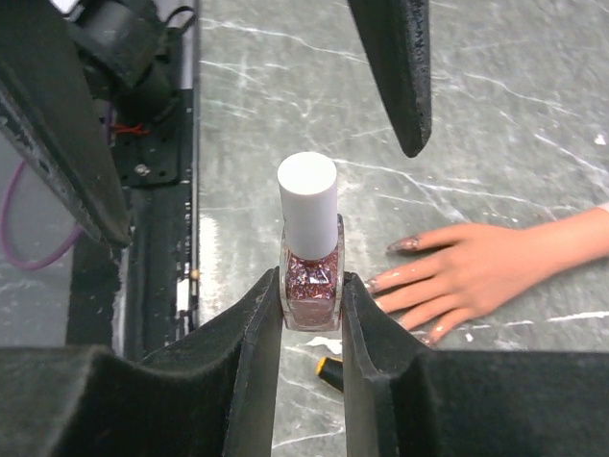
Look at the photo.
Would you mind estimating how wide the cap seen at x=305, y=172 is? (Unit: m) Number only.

0.015

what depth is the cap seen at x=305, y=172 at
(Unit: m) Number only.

0.107

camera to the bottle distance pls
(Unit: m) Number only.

0.125

